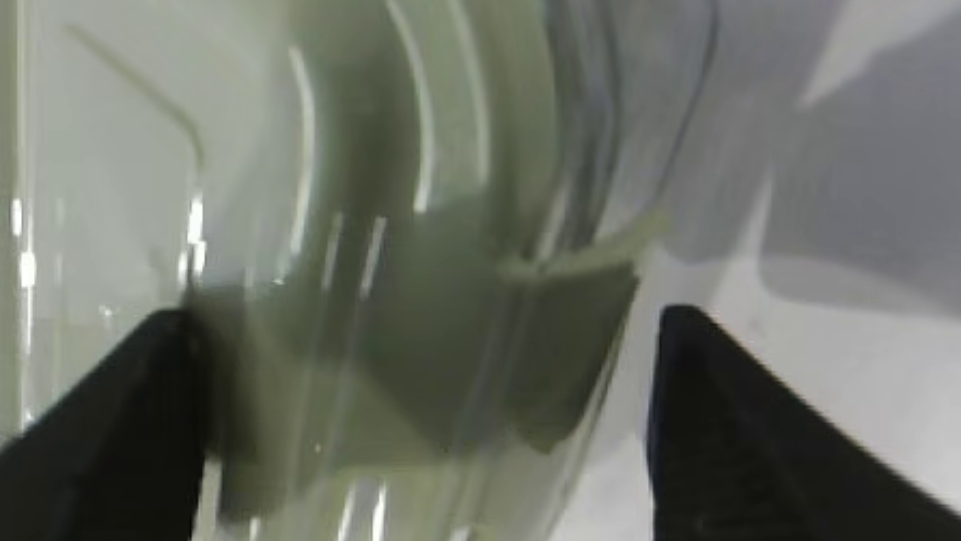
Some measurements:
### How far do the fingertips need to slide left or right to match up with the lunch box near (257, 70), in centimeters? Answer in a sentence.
To be in line with the lunch box near (257, 70), the fingertips should slide 1.5 centimeters to the left.

